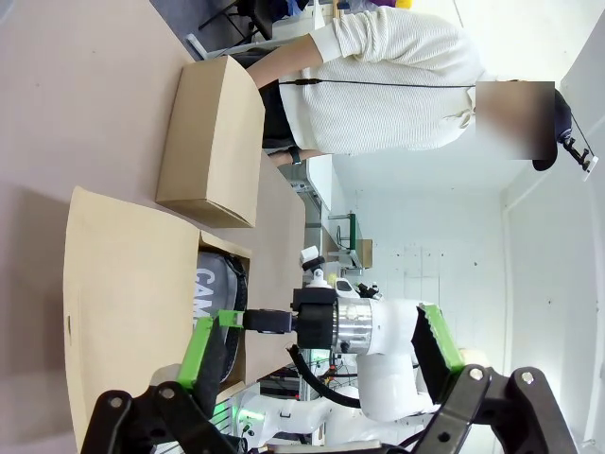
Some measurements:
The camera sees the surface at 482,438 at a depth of 9 ft.
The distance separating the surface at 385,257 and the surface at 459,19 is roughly 8 ft.
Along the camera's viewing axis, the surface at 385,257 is 12 ft out.
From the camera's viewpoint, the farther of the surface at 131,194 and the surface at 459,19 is the surface at 459,19.
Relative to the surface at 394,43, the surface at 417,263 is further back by 9 ft.
